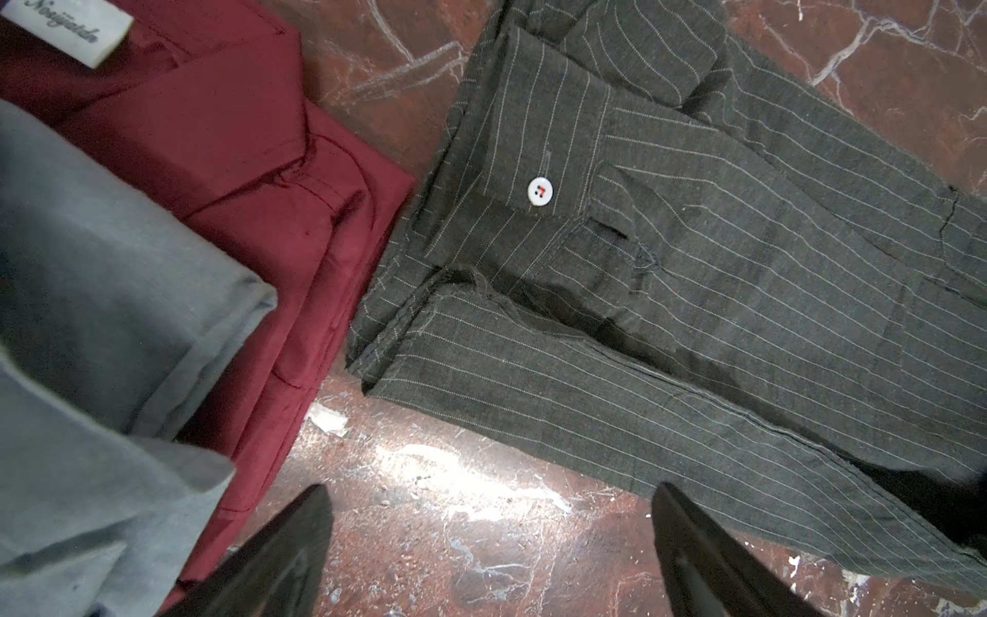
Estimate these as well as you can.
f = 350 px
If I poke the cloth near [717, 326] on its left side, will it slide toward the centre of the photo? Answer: no
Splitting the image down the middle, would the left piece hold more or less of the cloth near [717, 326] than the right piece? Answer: less
